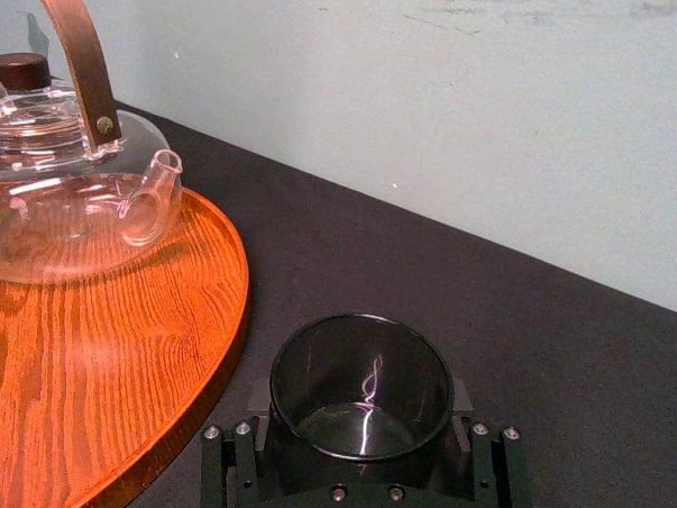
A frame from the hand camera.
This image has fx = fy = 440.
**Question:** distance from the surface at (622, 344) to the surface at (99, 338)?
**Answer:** around 30.2 cm

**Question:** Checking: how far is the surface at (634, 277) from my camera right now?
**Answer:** around 30.3 cm

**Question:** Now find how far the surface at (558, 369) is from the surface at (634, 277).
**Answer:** around 11.4 cm

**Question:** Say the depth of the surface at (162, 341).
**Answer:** around 24.1 cm

